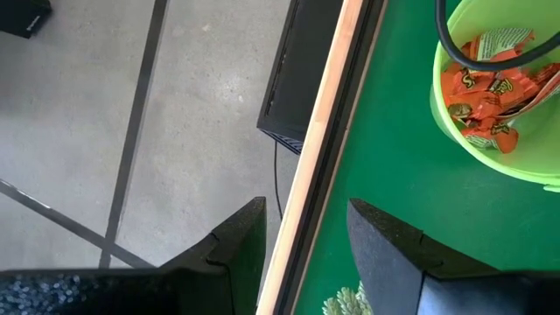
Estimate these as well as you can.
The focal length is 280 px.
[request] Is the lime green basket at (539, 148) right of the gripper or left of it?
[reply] Right
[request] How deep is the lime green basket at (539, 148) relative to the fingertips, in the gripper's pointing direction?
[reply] 0.131 m
